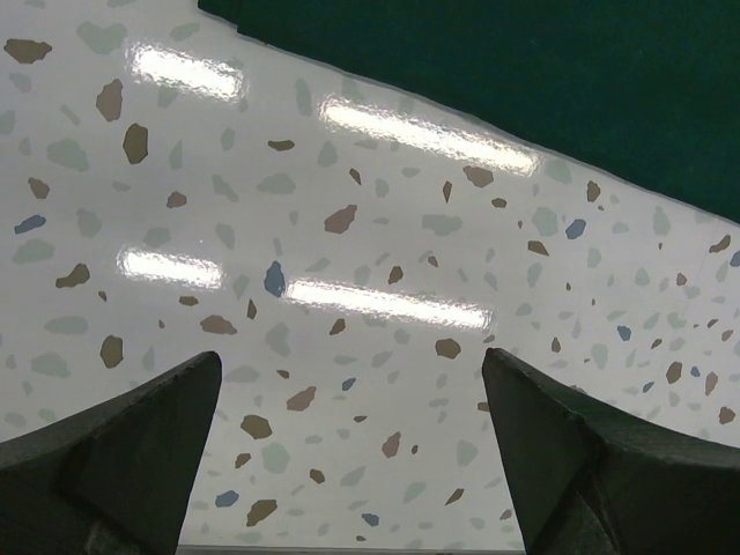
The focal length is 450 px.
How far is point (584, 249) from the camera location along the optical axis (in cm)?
30.8

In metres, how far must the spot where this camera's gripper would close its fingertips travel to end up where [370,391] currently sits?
0.162

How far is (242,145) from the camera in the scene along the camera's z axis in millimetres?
247

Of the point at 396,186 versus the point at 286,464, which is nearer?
the point at 396,186

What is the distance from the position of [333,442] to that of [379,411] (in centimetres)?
3.8

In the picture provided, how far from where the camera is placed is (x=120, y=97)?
0.751ft

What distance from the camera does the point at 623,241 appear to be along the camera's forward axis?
12.31 inches

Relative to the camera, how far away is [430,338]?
0.301 m

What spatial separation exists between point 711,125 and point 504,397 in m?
0.286

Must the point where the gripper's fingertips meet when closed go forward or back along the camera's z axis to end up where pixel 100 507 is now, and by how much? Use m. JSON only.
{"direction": "back", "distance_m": 0.068}

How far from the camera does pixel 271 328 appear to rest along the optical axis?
0.910ft

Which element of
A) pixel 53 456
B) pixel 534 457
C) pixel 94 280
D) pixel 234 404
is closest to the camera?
pixel 53 456

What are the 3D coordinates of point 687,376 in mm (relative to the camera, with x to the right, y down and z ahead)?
(249, 76, 358)

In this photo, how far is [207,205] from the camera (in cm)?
25.1

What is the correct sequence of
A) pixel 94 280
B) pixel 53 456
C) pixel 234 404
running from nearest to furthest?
1. pixel 53 456
2. pixel 94 280
3. pixel 234 404

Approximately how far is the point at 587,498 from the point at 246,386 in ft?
0.785

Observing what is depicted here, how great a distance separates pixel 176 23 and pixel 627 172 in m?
0.282

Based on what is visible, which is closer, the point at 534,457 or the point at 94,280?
the point at 534,457

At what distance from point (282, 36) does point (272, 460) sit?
25.9 cm

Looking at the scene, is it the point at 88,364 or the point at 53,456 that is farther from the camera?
the point at 88,364

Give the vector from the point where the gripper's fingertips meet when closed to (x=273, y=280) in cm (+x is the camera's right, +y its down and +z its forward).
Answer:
(-5.4, -2.5, 12.2)

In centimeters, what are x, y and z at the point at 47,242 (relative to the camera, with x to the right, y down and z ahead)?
(-17.7, -2.1, 23.9)

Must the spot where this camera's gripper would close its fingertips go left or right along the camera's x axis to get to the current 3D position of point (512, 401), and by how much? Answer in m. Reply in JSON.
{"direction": "right", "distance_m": 0.044}

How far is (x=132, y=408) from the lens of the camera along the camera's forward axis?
0.094 metres

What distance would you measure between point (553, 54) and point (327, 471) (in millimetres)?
302

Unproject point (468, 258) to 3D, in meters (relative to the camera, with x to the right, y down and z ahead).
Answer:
(0.059, -0.015, 0.292)

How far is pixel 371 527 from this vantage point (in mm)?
333
